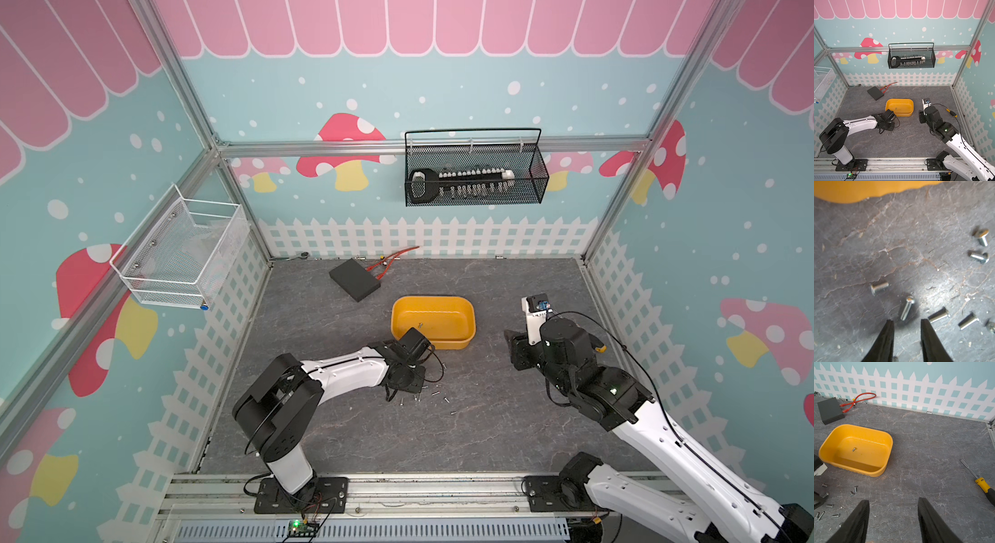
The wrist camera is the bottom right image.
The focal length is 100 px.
In the photo, the lone screw at (853, 449) is found to the left of the gripper.
In the photo, the screwdriver at (992, 495) is found to the right of the gripper.
Counting only the direction the gripper points, the screwdriver at (992, 495) is ahead of the jaw tips by 16 centimeters.
